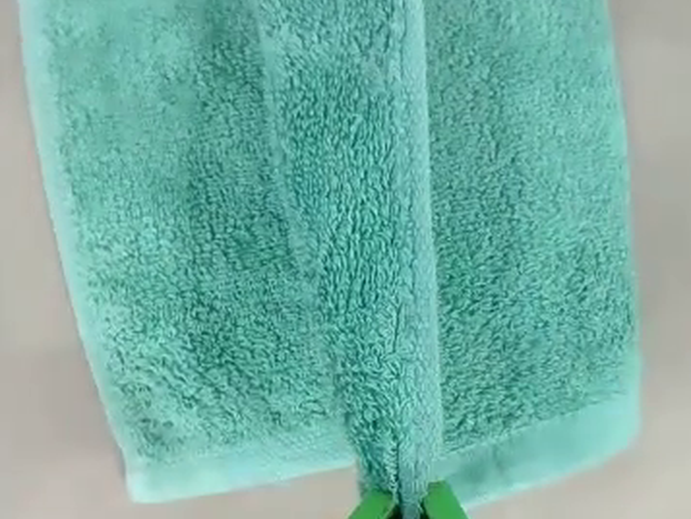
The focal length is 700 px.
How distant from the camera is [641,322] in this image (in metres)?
0.241

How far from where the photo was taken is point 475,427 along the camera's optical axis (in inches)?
9.34

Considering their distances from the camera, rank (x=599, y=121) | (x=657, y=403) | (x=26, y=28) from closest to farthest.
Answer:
(x=26, y=28), (x=599, y=121), (x=657, y=403)

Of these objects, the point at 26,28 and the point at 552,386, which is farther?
the point at 552,386

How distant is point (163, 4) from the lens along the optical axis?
0.195 m

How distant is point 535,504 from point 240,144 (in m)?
0.169

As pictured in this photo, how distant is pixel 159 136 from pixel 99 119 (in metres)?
0.019

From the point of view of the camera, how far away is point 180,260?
211mm

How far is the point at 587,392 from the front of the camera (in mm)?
243

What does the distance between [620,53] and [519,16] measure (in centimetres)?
3.9

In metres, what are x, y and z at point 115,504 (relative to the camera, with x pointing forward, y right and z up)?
(0.225, -0.081, -0.083)

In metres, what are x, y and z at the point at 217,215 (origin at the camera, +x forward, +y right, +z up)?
(0.210, -0.039, 0.013)

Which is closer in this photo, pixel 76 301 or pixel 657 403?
pixel 76 301

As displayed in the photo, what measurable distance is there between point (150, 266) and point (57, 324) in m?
0.037

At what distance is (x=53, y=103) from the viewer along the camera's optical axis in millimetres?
197

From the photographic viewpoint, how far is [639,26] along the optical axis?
0.219 metres

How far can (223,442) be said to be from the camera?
0.738ft
